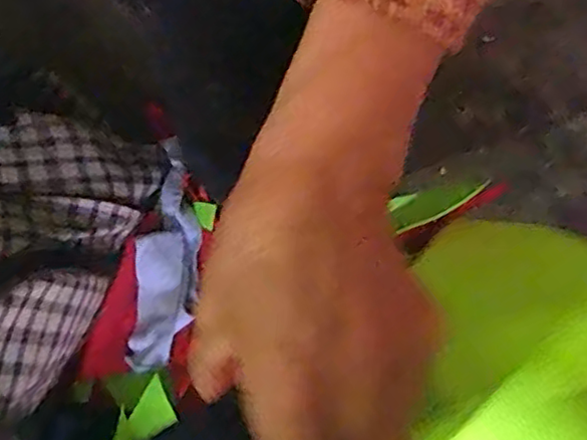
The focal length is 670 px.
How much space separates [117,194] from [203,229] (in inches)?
2.54

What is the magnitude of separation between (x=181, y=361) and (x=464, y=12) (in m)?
0.302

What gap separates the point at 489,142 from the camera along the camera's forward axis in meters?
0.577

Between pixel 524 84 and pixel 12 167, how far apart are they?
42.5 centimetres

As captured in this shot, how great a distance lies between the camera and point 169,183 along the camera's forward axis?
48.9 centimetres

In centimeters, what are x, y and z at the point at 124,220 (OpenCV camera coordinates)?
(-11.7, 0.0, 45.9)

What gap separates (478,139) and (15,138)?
0.372 meters

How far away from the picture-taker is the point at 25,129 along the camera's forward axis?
435 millimetres

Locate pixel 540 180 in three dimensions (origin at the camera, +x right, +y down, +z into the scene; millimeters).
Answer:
(207, -33, 563)

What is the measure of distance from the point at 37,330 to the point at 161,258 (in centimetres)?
10.3

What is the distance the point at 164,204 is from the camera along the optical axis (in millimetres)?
486

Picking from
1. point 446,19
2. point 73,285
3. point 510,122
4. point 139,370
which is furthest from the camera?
point 510,122

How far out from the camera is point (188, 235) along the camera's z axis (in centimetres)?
47.7

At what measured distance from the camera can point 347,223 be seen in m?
0.218

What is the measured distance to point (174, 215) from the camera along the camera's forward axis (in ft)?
1.580

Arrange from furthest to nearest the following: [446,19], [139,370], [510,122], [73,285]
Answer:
[510,122], [139,370], [73,285], [446,19]

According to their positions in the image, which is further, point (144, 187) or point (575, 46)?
point (575, 46)

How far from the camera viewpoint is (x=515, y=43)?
1.947 ft

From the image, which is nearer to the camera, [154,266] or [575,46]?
[154,266]

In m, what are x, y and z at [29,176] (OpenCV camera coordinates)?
(-0.170, -0.028, 0.423)

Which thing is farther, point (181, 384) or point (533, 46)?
point (533, 46)

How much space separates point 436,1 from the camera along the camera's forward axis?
0.774 feet

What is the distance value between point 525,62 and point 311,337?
46.2 cm
